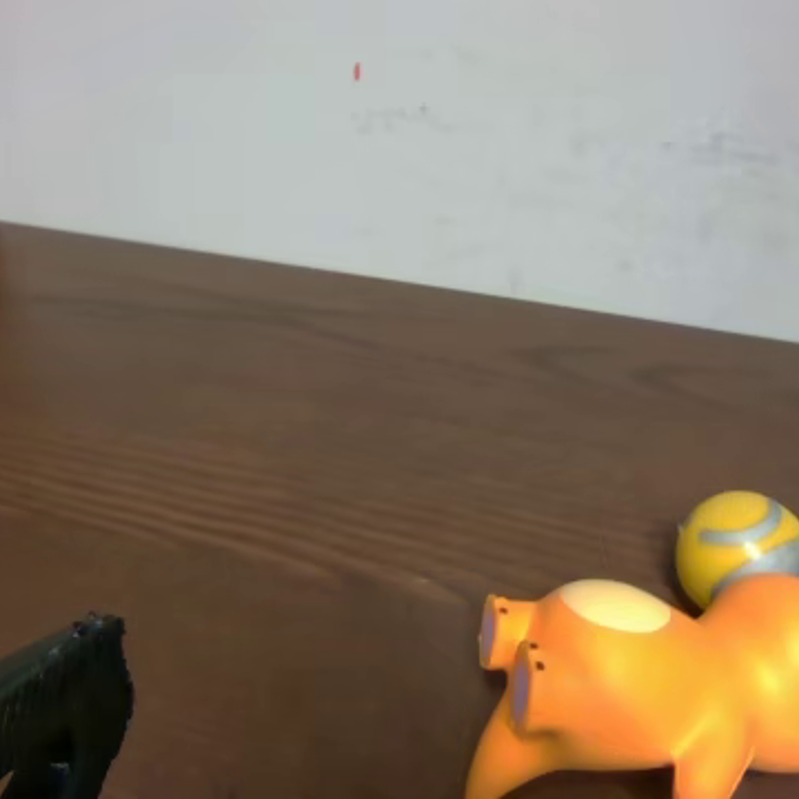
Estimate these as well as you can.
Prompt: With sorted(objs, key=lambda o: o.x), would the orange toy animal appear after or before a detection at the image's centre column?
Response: After.

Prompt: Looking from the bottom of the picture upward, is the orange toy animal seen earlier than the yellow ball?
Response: Yes.

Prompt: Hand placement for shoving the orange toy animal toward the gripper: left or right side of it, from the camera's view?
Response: Right.

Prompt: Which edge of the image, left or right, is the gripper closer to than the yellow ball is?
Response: Left.

